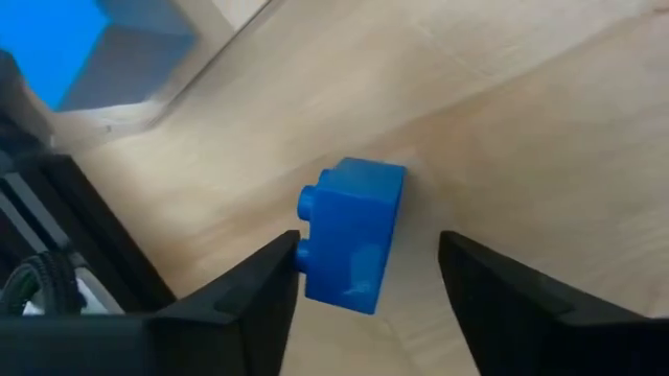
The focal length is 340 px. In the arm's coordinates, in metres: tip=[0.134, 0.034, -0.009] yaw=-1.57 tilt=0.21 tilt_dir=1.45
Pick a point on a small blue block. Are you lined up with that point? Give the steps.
Small blue block: at (355, 245)
Where the gripper would land: (368, 250)
Offset right in the image: about 0.000 m
Offset up in the image: about 0.014 m
Image right, in the arm's axes = (cos(yaw), sin(yaw)) = (cos(-1.57), sin(-1.57)) = (0.001, -1.000)
Image up, in the arm's axes = (-sin(yaw), cos(yaw)) = (1.000, 0.001)
Move = offset right * image right + offset up * image up = 0.000 * (0.001, -1.000) + 0.014 * (1.000, 0.001) = (0.014, 0.000) m
Target = tip + move = (0.134, 0.034) + (0.014, 0.000) = (0.148, 0.034) m
Distance to move = sqrt(0.014^2 + 0.000^2) = 0.014 m
Lined up (within 0.02 m)? 0.014 < 0.02, so yes
